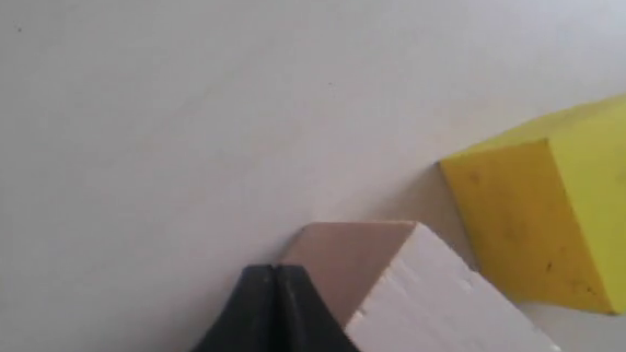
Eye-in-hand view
The lateral move that lines the hand up with the yellow cube is 8.7 cm right.
Projected onto the approach axis, the distance from the fingertips to the yellow cube comes to 6.5 cm.
